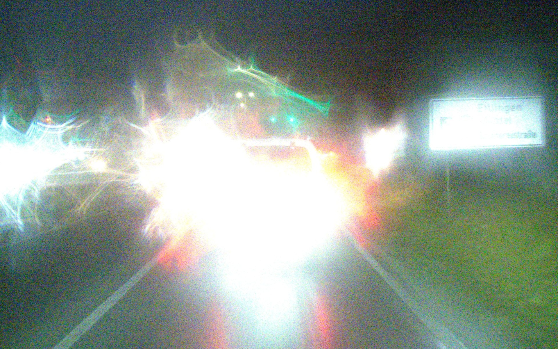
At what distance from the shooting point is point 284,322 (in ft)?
45.0

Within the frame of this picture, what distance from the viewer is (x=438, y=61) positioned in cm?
1730

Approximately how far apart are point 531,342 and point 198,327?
677 centimetres

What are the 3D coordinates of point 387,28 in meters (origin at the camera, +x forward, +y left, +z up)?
(17.30, -1.92, 2.46)

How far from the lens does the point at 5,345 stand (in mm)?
8328

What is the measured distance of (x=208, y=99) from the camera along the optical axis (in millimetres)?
13840

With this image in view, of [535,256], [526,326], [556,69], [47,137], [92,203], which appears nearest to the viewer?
[526,326]

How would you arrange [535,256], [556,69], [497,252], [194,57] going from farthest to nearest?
[556,69] > [194,57] > [497,252] > [535,256]

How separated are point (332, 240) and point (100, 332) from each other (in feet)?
18.3

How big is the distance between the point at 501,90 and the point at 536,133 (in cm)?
220

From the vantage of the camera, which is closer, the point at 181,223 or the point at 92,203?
the point at 181,223

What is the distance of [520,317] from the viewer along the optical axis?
8.91 metres

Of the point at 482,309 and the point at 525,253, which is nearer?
the point at 482,309

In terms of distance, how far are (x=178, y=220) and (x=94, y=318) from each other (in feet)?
14.4

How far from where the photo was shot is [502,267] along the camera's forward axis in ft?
39.0

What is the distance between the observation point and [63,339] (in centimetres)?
812

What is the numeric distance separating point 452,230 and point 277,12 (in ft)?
14.9

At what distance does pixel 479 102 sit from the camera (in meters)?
17.3

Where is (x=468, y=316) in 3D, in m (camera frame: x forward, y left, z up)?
(8.92, -1.71, -1.30)

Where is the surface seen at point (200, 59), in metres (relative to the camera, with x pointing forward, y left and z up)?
(13.84, 1.06, 1.54)

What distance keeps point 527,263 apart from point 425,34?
255 inches

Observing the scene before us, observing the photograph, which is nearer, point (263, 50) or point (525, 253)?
point (525, 253)

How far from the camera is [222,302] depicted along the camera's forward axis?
45.0ft
